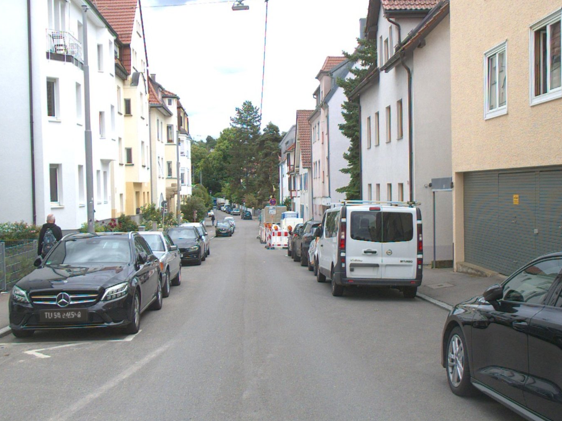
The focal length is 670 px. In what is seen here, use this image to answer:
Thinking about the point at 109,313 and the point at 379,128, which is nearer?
the point at 109,313

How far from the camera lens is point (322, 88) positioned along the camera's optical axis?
1957 inches

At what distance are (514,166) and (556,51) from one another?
3057mm

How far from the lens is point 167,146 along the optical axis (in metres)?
62.9

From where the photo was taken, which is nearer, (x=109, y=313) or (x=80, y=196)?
(x=109, y=313)

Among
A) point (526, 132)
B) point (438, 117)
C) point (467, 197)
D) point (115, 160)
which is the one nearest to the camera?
point (526, 132)

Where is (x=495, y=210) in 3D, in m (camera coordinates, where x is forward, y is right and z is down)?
(16.56, 5.27, 0.01)

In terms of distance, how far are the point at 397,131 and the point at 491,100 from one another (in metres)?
9.12

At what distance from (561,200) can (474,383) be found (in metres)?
8.04

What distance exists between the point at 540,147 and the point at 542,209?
4.23 feet

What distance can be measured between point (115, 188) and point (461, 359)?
3685cm

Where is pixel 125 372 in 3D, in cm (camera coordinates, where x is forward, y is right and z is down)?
(726, -170, 169)

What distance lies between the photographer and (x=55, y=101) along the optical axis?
28935mm

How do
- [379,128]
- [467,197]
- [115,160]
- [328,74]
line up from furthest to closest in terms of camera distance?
[328,74] → [115,160] → [379,128] → [467,197]

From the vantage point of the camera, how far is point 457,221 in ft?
61.6

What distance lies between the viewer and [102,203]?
1346 inches

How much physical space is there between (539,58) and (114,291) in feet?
31.2

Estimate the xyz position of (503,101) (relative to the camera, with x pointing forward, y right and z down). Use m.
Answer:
(15.54, 5.13, -2.40)

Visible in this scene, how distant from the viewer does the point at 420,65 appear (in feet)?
73.5

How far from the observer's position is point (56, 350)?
28.3ft

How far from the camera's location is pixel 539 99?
13340 mm

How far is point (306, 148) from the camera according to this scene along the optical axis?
63.5 m

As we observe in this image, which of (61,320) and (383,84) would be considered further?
(383,84)
